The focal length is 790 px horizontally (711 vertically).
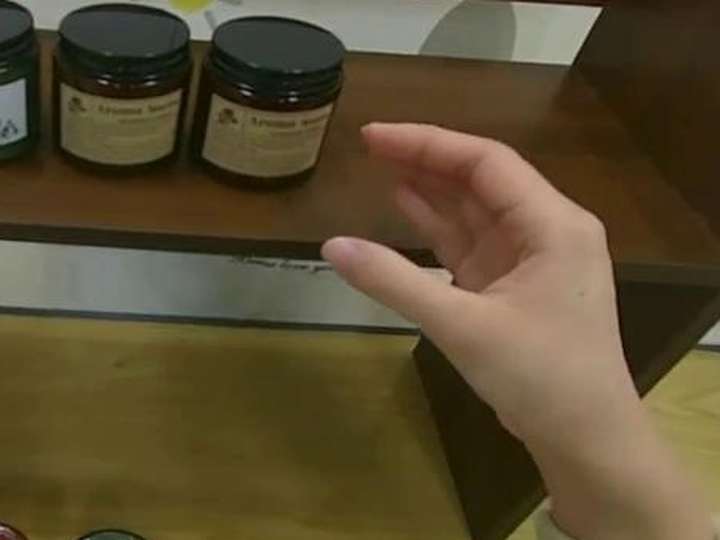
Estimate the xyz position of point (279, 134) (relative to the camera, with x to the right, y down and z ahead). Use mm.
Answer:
(-33, -63, 339)

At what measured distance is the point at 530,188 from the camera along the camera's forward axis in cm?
27.9

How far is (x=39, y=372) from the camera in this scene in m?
0.597

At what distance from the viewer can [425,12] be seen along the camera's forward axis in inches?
21.04

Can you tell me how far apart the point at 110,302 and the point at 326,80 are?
1.179ft

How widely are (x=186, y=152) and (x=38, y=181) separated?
74 millimetres

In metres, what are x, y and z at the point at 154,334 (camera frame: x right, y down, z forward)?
(-0.167, 0.060, 0.647)

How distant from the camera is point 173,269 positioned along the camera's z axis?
2.079 ft

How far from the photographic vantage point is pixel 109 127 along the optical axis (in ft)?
1.052

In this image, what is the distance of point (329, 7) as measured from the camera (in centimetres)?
51.8

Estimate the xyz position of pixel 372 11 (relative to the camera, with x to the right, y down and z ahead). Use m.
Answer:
(0.005, -0.180, 0.528)

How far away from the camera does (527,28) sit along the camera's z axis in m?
0.571

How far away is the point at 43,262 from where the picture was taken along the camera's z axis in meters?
0.602

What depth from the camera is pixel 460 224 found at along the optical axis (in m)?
0.327
